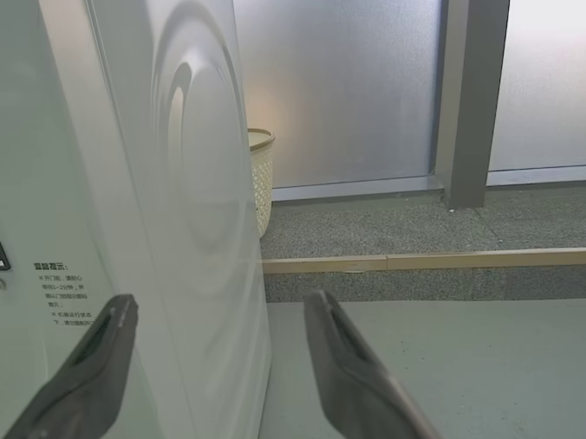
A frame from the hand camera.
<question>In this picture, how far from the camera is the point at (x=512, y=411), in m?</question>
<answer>0.755</answer>
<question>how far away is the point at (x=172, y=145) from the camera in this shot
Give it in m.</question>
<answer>0.339</answer>
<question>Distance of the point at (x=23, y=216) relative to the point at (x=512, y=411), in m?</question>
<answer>0.809</answer>
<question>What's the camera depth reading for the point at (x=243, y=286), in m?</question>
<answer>0.598</answer>
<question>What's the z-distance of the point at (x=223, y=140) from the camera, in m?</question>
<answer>0.498</answer>
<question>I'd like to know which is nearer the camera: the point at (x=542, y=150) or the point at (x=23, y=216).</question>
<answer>point at (x=23, y=216)</answer>
